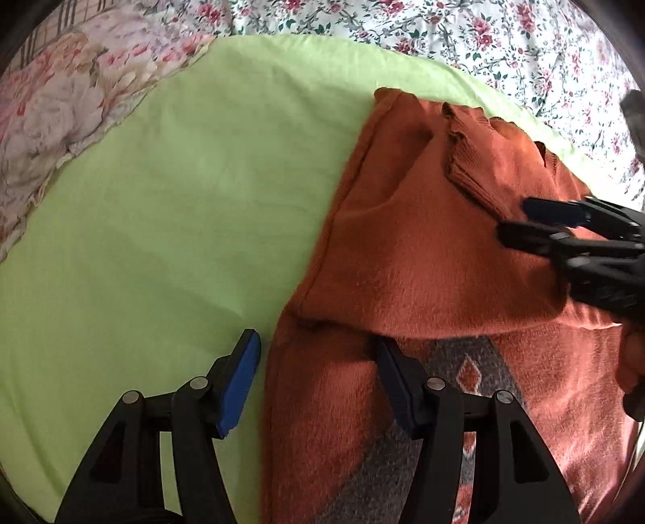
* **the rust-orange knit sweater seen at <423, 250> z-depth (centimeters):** 11.1
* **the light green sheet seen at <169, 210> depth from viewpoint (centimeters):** 14.7
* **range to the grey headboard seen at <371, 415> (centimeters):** Not found.
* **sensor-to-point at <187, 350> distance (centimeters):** 11.0
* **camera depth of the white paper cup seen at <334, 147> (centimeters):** Not visible.
